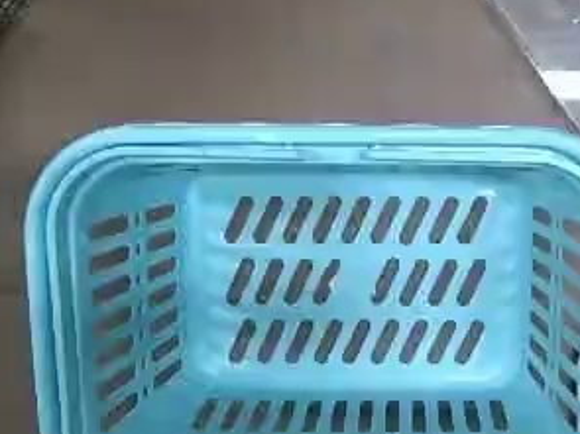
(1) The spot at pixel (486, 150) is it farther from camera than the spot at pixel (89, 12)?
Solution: No.
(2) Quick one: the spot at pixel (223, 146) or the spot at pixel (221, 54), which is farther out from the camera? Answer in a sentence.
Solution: The spot at pixel (221, 54) is farther.
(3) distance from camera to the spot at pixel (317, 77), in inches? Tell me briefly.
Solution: Close to 22.3 inches.
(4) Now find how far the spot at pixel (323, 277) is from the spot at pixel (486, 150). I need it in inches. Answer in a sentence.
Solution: They're about 9.0 inches apart.
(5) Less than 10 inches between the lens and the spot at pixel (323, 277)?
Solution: No.
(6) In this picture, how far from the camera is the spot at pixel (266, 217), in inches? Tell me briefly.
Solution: Roughly 22.9 inches.
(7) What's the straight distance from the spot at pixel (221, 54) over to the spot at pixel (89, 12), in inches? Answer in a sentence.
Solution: They're about 3.9 inches apart.
